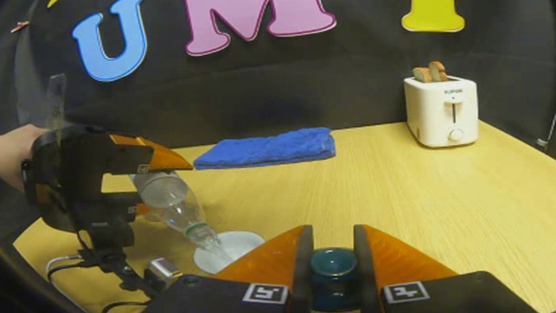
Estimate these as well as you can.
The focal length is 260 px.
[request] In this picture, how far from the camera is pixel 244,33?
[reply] 0.590 m
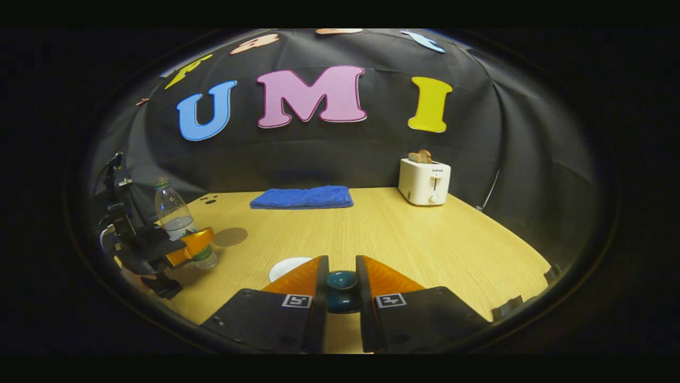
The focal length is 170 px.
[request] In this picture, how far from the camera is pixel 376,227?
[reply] 0.437 m
